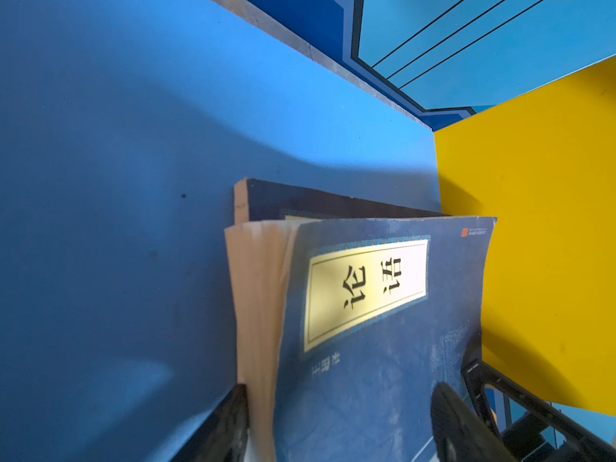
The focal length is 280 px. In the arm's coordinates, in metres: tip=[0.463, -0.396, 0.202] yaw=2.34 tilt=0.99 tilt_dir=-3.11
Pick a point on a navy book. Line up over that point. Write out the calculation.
Navy book: at (356, 332)
Going straight down, the gripper lands at: (324, 397)
Offset right in the picture ≈ 0.013 m
Offset up in the picture ≈ 0.019 m
Picture right, in the arm's axes = (cos(yaw), sin(yaw)) = (cos(2.34), sin(2.34)) = (-0.696, 0.718)
Picture up, in the arm's axes = (-sin(yaw), cos(yaw)) = (-0.718, -0.696)
Move = offset right × picture right + offset up × picture up = 0.013 × (-0.696, 0.718) + 0.019 × (-0.718, -0.696) = (-0.023, -0.004) m
Goal = tip + move = (0.463, -0.396) + (-0.023, -0.004) = (0.440, -0.400) m
Distance to move = √((-0.023)² + (-0.004)²) = 0.023 m
Lined up before moving (within 0.02 m)? 0.023 ≥ 0.02, so no
